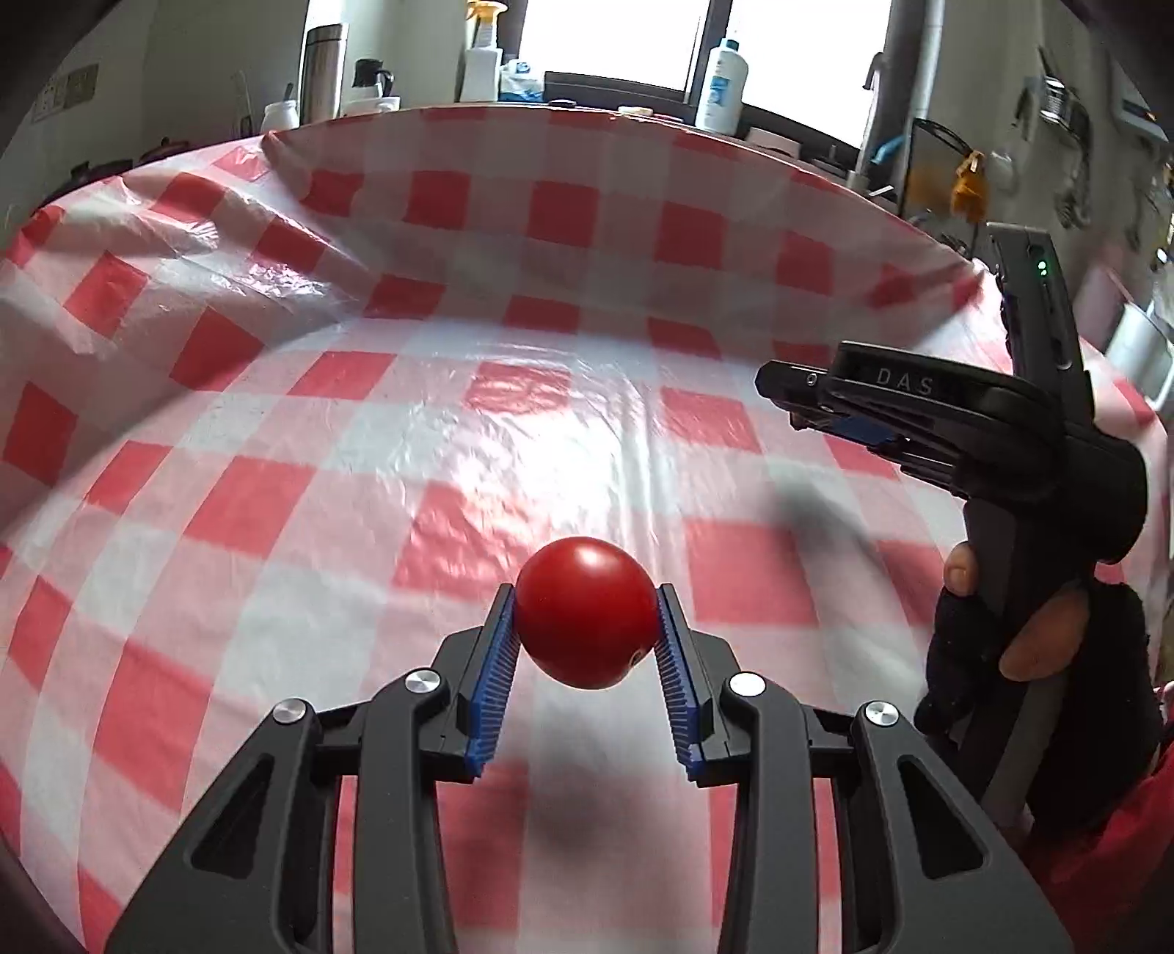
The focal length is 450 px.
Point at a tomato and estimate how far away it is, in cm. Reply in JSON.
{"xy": [585, 611], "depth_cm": 9.6}
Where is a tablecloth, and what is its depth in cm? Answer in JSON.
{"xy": [367, 412], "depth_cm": 21.9}
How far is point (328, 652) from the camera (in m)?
0.127
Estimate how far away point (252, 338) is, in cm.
24.1
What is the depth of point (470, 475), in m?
0.197
